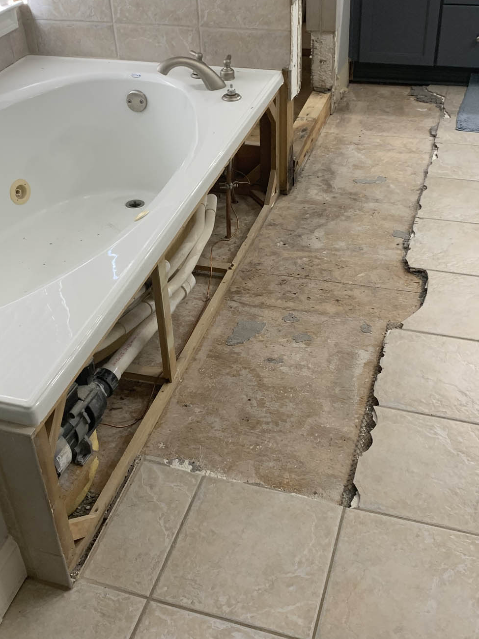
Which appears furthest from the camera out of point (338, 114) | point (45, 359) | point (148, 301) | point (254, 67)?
point (338, 114)

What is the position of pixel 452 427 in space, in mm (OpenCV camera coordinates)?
(508, 258, 1808)

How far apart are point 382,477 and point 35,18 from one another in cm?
207

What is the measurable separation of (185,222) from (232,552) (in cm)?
80

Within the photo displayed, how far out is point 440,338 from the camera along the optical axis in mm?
2074

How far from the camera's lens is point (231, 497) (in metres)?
1.67

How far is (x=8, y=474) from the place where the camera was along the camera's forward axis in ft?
4.42

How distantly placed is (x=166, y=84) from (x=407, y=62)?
62.4 inches

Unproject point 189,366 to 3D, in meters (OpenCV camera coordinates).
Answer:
(-0.14, 0.13, 2.03)

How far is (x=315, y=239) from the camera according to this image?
2.54 meters

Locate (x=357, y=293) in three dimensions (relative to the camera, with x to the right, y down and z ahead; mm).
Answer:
(357, -78, 2269)

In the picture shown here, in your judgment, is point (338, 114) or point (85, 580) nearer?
point (85, 580)

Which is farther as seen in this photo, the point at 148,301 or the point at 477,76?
the point at 477,76

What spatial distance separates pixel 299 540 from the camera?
5.17ft

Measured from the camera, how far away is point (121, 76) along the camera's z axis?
252cm

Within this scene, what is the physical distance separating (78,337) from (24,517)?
0.36 meters

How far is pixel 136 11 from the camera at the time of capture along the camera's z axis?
2582 mm

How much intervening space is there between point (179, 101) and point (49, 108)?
1.48 ft

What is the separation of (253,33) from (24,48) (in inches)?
34.5

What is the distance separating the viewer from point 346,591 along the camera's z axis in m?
1.48

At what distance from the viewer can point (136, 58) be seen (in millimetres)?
2676

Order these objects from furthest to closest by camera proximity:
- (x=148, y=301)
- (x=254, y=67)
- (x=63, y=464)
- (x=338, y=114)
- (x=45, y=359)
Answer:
(x=338, y=114) → (x=254, y=67) → (x=148, y=301) → (x=63, y=464) → (x=45, y=359)

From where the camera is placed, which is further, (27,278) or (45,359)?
(27,278)
